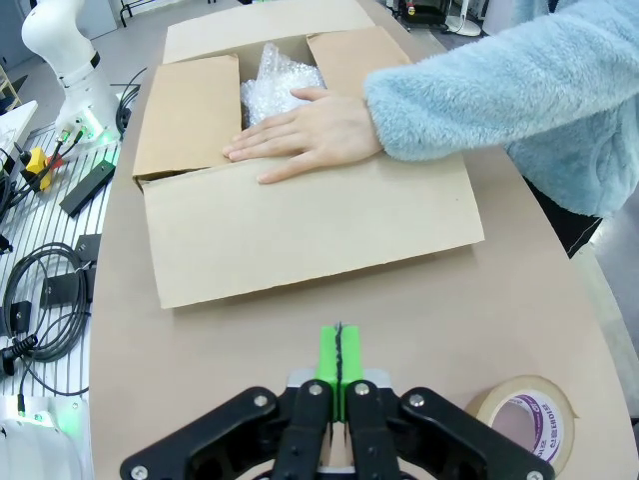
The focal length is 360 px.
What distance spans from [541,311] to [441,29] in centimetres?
298.6

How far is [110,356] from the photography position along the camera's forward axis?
0.335 metres

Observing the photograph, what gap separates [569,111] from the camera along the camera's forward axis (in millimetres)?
256

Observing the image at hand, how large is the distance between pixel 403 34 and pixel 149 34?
3.149 metres

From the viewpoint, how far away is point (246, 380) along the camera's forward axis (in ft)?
1.063

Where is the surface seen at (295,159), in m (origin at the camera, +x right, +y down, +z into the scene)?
(-0.023, -0.083, 0.327)

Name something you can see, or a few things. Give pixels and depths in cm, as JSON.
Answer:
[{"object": "tape roll", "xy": [524, 423], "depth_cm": 28.8}]

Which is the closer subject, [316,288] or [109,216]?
[316,288]

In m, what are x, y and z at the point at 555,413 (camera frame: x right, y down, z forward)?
(0.218, 0.152, 0.252)

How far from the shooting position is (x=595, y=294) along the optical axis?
1285 millimetres

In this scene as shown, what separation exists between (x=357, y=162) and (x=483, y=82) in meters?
0.142

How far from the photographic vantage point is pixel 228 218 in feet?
1.076

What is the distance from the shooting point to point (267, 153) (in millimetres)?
334

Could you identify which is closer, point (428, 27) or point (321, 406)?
point (321, 406)

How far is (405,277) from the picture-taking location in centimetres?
37.9

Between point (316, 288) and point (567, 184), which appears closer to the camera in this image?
point (316, 288)

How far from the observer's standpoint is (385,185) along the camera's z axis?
1.110 feet

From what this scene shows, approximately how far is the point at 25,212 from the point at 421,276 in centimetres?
87.2
